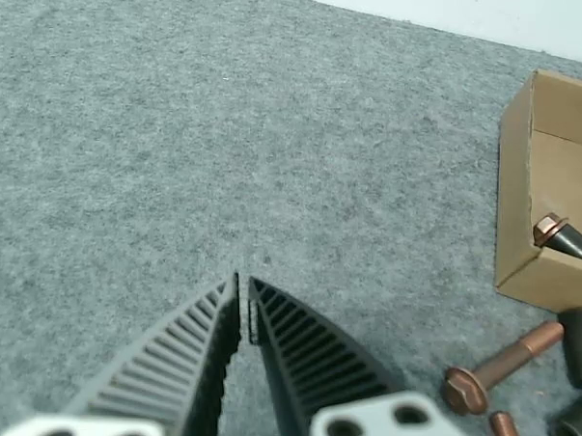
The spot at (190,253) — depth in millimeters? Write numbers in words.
two hundred twenty millimetres
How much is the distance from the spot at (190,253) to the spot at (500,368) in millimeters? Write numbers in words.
one hundred fifty-three millimetres
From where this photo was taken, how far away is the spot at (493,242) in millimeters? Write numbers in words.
two hundred forty-nine millimetres
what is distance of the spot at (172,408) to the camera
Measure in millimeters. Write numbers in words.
seventy-nine millimetres
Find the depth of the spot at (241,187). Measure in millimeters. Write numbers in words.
two hundred fifty-two millimetres
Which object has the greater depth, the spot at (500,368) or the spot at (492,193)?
the spot at (492,193)
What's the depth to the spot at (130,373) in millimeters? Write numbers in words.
eighty-eight millimetres
